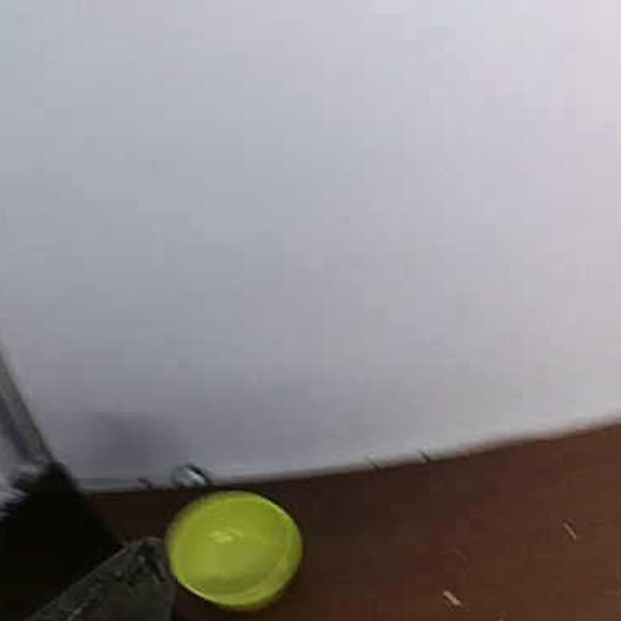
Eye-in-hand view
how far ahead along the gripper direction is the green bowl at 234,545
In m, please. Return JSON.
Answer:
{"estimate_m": 0.262}
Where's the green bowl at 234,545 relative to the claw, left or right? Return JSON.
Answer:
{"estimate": "left"}
